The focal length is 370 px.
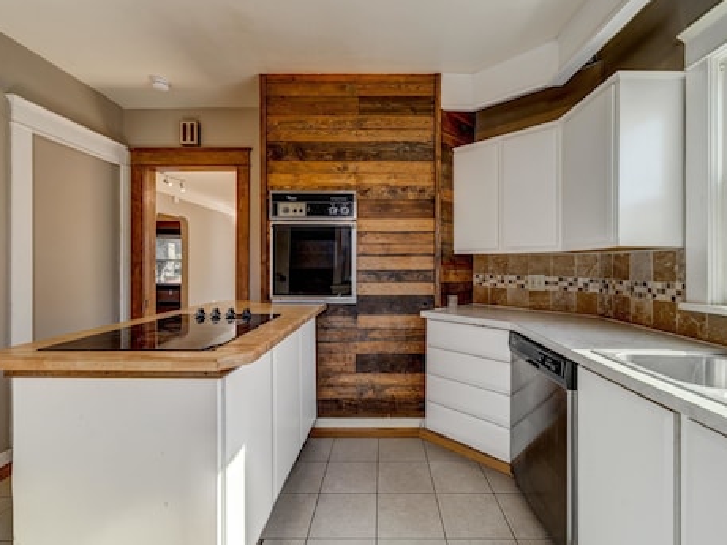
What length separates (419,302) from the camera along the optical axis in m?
2.74

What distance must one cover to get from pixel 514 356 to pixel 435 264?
35.9 inches

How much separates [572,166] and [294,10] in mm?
1781

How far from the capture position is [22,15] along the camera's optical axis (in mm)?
2054

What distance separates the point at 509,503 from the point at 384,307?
1359mm

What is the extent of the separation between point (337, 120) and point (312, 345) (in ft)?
5.29

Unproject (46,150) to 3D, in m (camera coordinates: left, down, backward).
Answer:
(2.16, -0.84, -2.56)

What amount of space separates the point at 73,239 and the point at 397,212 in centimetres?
244

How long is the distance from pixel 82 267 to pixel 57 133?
100 centimetres

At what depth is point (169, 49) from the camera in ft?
7.86

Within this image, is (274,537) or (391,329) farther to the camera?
(391,329)

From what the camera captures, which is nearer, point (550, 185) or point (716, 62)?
point (716, 62)

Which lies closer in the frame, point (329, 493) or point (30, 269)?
point (329, 493)

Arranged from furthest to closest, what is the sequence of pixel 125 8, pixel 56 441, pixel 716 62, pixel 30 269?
pixel 30 269, pixel 125 8, pixel 716 62, pixel 56 441

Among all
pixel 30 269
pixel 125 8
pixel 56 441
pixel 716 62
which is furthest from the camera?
pixel 30 269

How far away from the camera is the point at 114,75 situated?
9.02ft

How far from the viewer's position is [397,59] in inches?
97.5

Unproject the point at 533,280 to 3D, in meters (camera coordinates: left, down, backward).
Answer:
(-1.23, 0.05, -2.67)

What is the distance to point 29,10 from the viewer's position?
2.01 meters

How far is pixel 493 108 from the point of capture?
2829 millimetres

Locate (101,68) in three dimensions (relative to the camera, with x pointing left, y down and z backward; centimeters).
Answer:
(187, -147, -265)

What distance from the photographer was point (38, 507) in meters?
1.20

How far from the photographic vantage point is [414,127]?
2685mm
